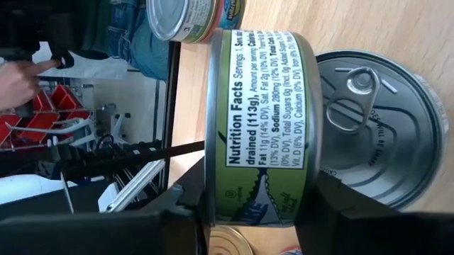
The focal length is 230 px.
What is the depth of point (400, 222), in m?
0.04
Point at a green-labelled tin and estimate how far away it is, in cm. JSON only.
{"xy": [262, 128], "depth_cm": 7.1}
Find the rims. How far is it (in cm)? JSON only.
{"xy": [210, 180], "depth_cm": 7.7}
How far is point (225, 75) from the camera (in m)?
0.07
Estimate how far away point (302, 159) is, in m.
0.07
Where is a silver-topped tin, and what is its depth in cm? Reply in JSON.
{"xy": [386, 120], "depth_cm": 13.3}
